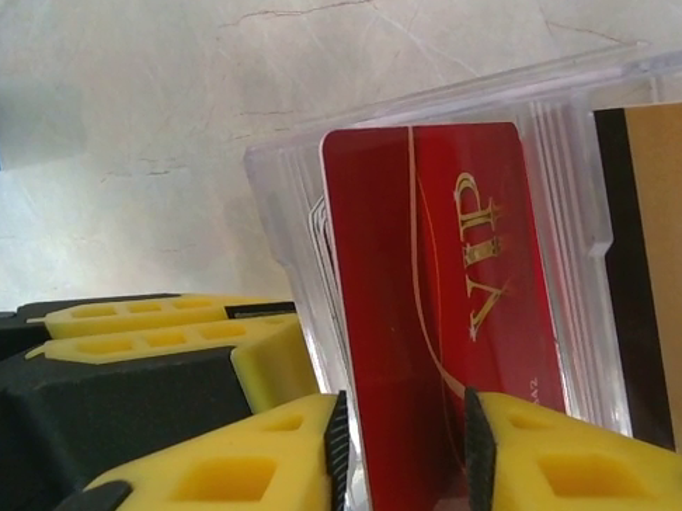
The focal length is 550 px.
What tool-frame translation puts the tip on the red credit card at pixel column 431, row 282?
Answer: right: 0.5 cm, then up: 1.9 cm, then forward: 1.4 cm
